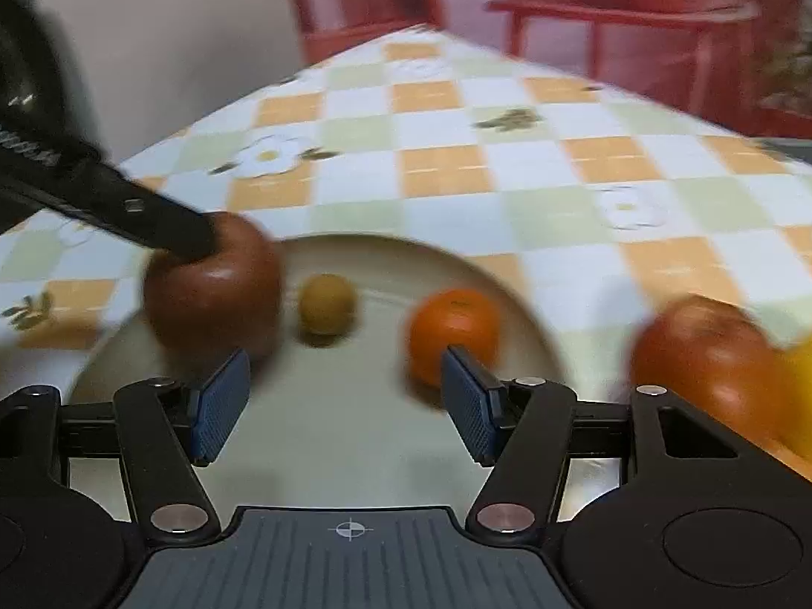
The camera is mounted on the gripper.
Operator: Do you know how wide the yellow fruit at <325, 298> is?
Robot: Roughly 2.5 cm
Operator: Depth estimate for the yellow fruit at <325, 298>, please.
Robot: Roughly 23.4 cm
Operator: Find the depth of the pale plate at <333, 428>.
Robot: Roughly 20.6 cm
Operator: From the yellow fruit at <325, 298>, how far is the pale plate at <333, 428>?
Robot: Roughly 5.6 cm
